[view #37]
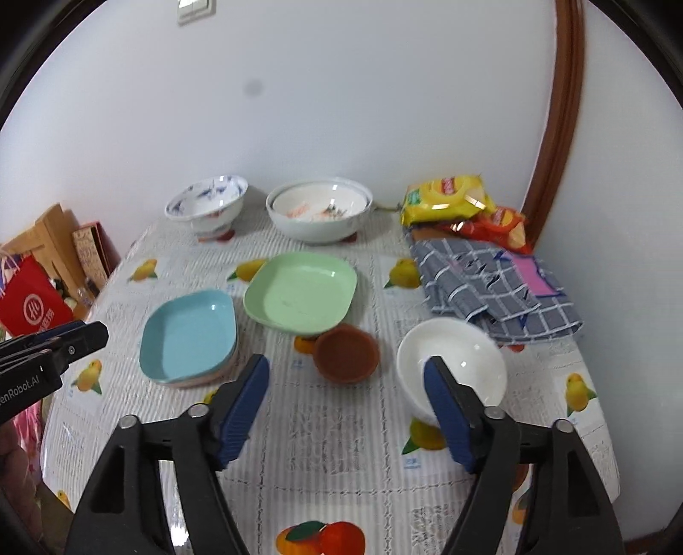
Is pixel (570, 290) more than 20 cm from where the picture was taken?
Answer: yep
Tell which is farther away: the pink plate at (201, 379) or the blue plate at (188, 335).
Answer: the blue plate
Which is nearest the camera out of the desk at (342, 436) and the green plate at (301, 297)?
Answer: the desk
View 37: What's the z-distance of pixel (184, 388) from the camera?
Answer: 26.0 cm
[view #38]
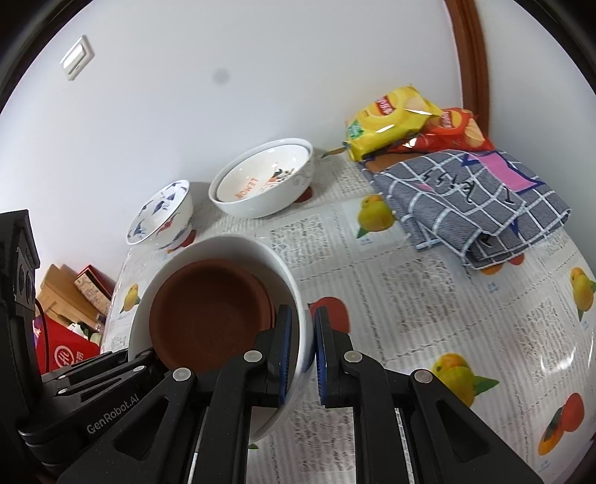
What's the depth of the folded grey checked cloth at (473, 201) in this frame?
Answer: 22.9 cm
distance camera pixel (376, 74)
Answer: 34.4 cm
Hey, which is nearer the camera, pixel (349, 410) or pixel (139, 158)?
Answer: pixel (349, 410)
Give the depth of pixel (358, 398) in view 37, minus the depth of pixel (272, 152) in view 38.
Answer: -15.4 cm
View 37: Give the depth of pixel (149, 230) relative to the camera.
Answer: 49.9 cm
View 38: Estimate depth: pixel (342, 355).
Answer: 7.8 cm
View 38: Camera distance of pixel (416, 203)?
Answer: 22.7 cm
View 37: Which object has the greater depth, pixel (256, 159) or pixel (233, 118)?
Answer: pixel (256, 159)
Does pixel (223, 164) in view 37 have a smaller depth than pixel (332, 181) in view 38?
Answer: nope
